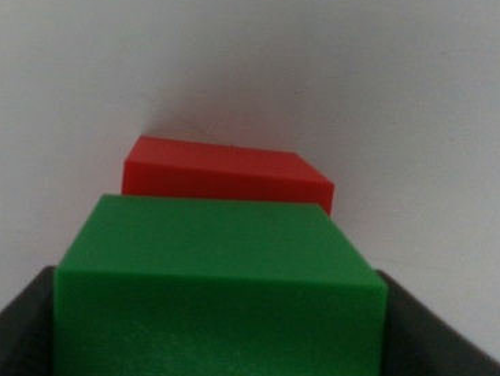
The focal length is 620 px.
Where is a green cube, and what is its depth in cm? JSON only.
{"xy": [218, 301], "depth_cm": 9.6}
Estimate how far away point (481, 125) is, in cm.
19.2
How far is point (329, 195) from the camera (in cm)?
16.8
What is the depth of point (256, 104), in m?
0.192
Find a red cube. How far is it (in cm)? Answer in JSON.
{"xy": [230, 170], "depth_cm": 15.9}
